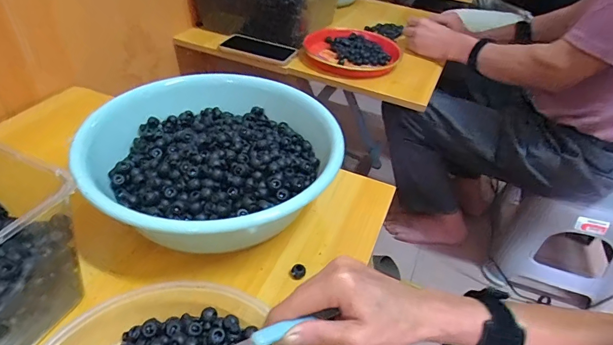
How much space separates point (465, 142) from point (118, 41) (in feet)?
2.451

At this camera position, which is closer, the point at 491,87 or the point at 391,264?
the point at 491,87

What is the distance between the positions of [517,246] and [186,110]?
84.4 centimetres

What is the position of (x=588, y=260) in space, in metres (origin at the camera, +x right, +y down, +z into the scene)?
(0.823, 0.257, 1.145)

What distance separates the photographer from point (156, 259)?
440mm

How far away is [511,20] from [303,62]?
0.946 meters

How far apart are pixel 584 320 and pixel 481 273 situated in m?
0.786

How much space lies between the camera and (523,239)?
953mm

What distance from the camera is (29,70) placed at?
2.057 feet

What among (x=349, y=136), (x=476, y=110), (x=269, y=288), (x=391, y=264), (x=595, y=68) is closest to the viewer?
(x=269, y=288)

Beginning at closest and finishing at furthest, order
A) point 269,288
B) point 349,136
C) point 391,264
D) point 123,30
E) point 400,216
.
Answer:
point 269,288, point 123,30, point 391,264, point 400,216, point 349,136

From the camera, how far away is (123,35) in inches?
30.20

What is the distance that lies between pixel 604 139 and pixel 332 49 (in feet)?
1.896

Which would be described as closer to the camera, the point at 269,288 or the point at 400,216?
the point at 269,288

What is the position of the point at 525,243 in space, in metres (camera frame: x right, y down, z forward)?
(0.529, 0.172, 0.951)

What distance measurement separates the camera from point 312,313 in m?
0.297

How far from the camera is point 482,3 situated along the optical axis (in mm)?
1407

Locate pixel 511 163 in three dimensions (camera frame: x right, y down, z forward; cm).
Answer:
(43.0, -1.8, 82.3)

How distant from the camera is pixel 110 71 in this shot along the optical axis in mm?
753

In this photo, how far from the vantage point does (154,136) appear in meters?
0.525

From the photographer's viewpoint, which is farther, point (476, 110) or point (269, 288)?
point (476, 110)

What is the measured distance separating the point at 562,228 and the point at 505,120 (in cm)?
28.6

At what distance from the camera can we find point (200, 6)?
0.902 meters
